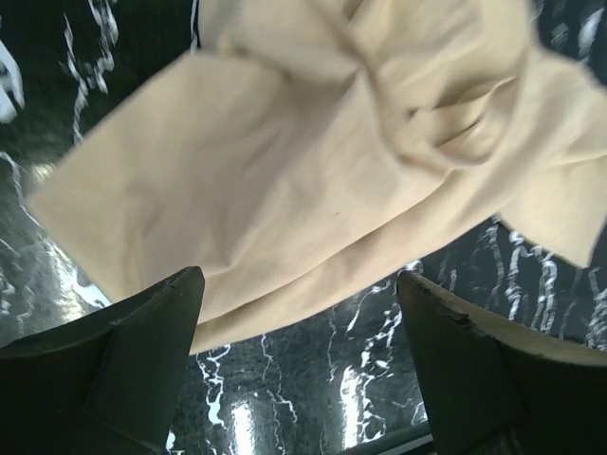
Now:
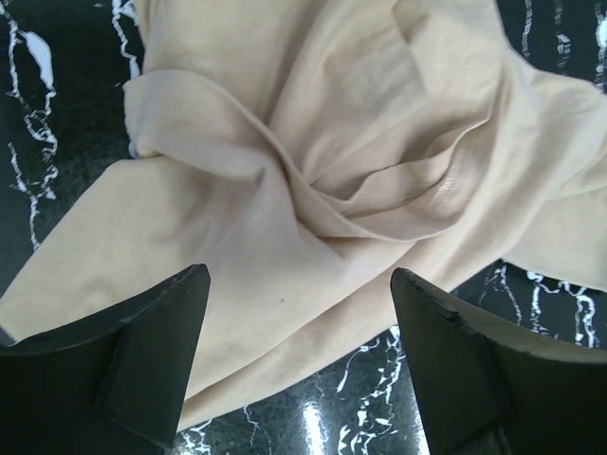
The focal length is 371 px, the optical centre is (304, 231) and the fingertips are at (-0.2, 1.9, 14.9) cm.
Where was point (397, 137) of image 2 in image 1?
[440, 81]
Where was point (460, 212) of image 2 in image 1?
[487, 155]
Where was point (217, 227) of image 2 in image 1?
[288, 133]
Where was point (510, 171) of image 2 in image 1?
[520, 131]
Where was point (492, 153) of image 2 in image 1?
[513, 109]
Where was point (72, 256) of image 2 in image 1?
[122, 152]
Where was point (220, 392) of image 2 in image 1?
[253, 312]
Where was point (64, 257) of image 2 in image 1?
[114, 152]
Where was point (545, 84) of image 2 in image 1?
[549, 63]
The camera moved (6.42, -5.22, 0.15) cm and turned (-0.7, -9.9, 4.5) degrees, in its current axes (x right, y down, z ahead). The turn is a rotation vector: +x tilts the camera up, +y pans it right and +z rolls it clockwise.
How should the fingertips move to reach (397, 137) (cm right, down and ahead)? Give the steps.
Same point in image 1: (440, 81)
Lens distortion: small
Without the rotation = (440, 81) rotated by (0.7, 9.9, -4.5) degrees = (505, 49)
Shift in x = 505 − 397 = 108 px
Pixels from centre = 505 − 304 = 201 px
Depth = (focal length × move right − pixels from centre × move ahead) ÷ shift = (371 × 6.42 − 201 × 0.15) ÷ 108 = (2381.82 − 30.15) ÷ 108 = 2351.67 ÷ 108 = 21.8 cm
Right of the camera = (x − centre x) × depth ÷ focal length = (397 − 304) × 21.8 ÷ 371 = 5.5 cm
Down from the camera = (y − centre y) × depth ÷ focal length = (137 − 231) × 21.8 ÷ 371 = -5.5 cm
Offset = (right, down, depth) − fingertips = (5.5, -5.5, 21.8) − (-0.2, 1.9, 14.9) = (5.7, -7.4, 6.9) cm
Between the fingers? no
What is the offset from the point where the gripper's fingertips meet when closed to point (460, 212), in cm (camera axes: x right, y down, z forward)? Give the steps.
Same point in image 1: (487, 155)
Lens distortion: small
Without the rotation = (487, 155) rotated by (0.7, 9.9, -4.5) degrees = (568, 123)
Shift in x = 568 − 460 = 108 px
Pixels from centre = 568 − 304 = 264 px
Depth = (focal length × move right − pixels from centre × move ahead) ÷ shift = (371 × 6.42 − 264 × 0.15) ÷ 108 = (2381.82 − 39.6) ÷ 108 = 2342.22 ÷ 108 = 21.7 cm
Right of the camera = (x − centre x) × depth ÷ focal length = (460 − 304) × 21.7 ÷ 371 = 9.1 cm
Down from the camera = (y − centre y) × depth ÷ focal length = (212 − 231) × 21.7 ÷ 371 = -1.1 cm
Offset = (right, down, depth) − fingertips = (9.1, -1.1, 21.7) − (-0.2, 1.9, 14.9) = (9.3, -3.0, 6.8) cm
Between the fingers? no
